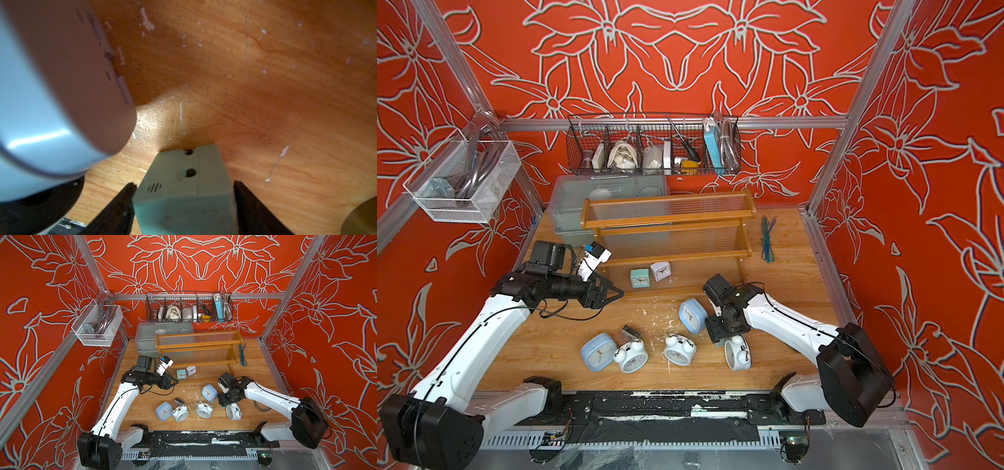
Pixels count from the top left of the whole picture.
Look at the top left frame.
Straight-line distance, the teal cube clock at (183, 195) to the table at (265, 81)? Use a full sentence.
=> The distance of the teal cube clock at (183, 195) from the table at (265, 81) is about 104 mm.
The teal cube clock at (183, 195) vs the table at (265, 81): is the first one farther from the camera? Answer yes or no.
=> No.
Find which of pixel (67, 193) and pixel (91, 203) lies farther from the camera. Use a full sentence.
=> Measured from the camera, the farther of pixel (67, 193) and pixel (91, 203) is pixel (91, 203).
